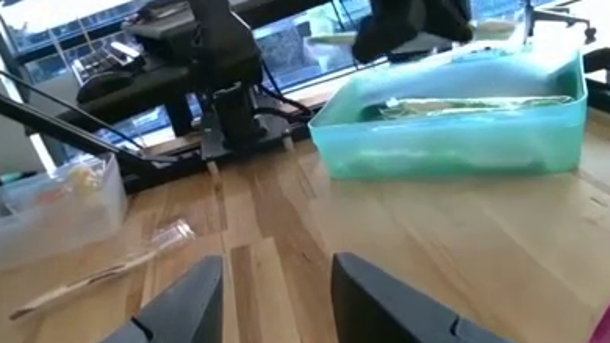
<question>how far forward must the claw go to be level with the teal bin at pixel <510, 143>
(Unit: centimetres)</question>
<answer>About 34.1 centimetres.</answer>
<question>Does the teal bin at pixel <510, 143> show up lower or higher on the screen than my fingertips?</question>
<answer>Higher.</answer>
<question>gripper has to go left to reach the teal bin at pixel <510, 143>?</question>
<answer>No.</answer>
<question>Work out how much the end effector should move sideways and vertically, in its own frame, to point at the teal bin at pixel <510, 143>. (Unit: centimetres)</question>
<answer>Right: 23.3 centimetres / down: 6.8 centimetres.</answer>
